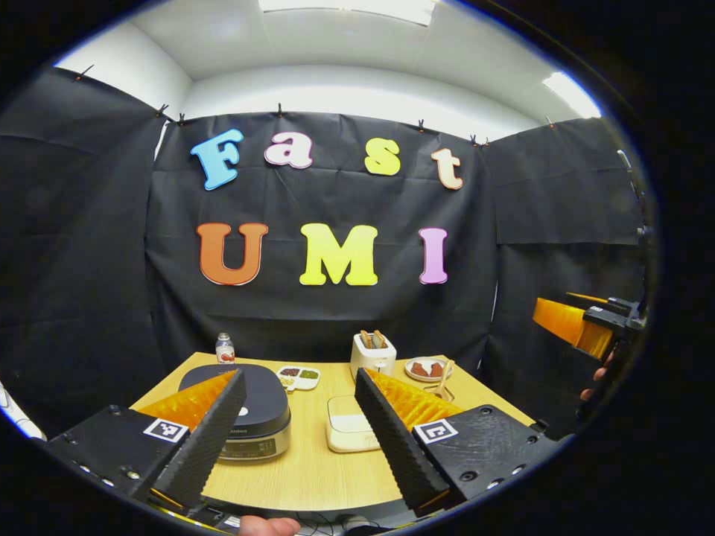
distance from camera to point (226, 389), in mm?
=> 101
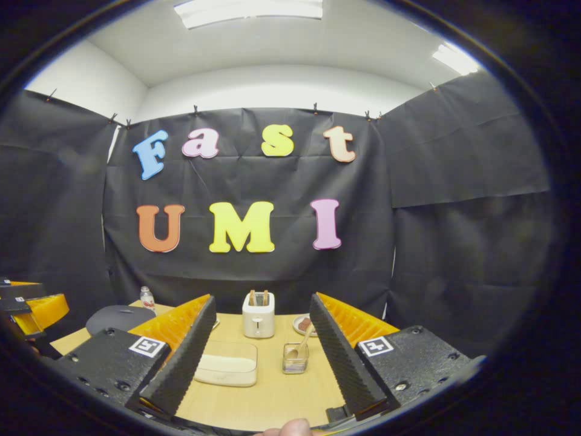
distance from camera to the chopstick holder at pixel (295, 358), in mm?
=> 451
